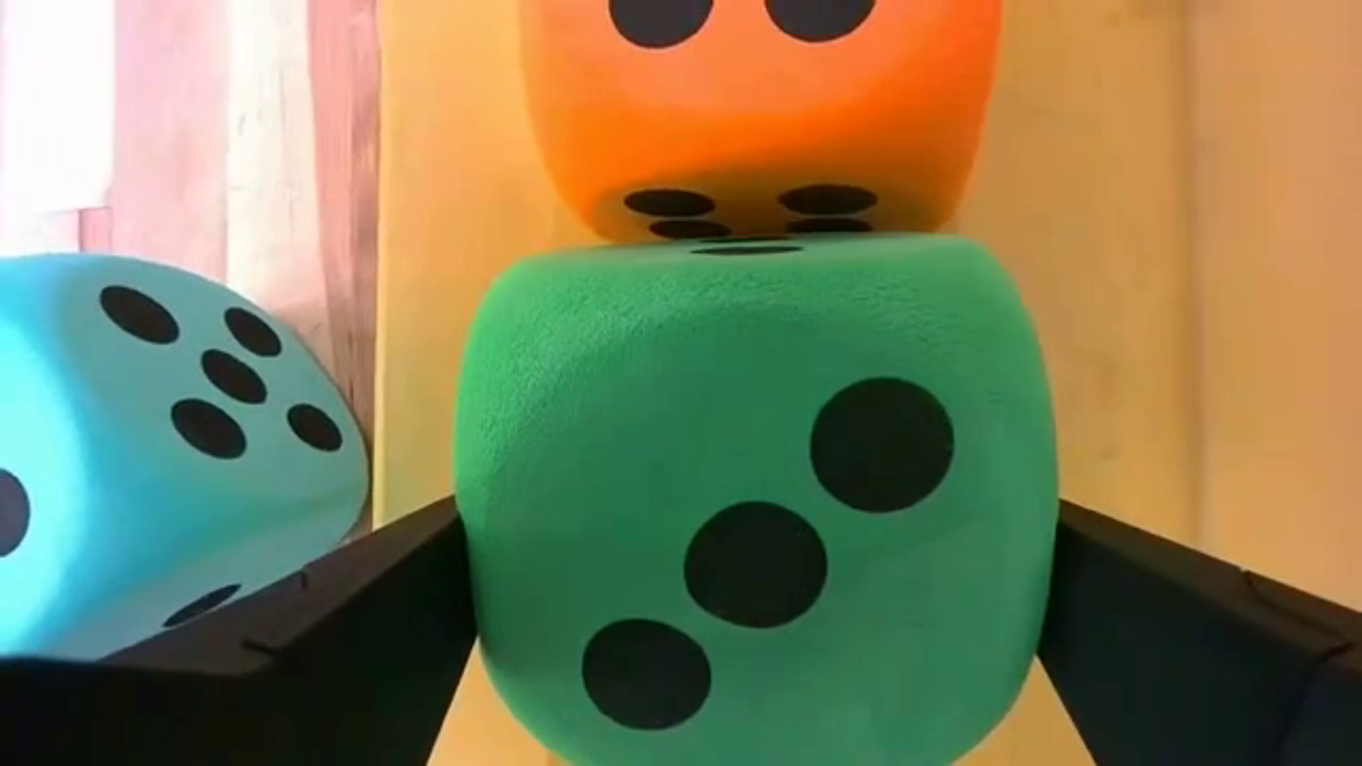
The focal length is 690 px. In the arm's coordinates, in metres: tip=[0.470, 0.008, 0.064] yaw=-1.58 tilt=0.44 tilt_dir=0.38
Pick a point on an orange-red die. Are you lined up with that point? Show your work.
Orange-red die: pixel (745, 118)
Going straight down, the gripper lands at: (750, 509)
Error right in the image ≈ 0.000 m
Error up in the image ≈ 0.060 m
Image right, in the arm's axes = (cos(yaw), sin(yaw)) = (cos(-1.58), sin(-1.58)) = (-0.009, -1.000)
Image up, in the arm's axes = (-sin(yaw), cos(yaw)) = (1.000, -0.009)
Move = error right × image right + error up × image up = 0.000 × (-0.009, -1.000) + 0.060 × (1.000, -0.009) = (0.060, -0.001) m
Goal = tip + move = (0.470, 0.008) + (0.060, -0.001) = (0.530, 0.007) m
Length of the move = √(0.060² + (-0.001)²) = 0.060 m
Lined up (within 0.02 m)? 0.060 ≥ 0.02, so no
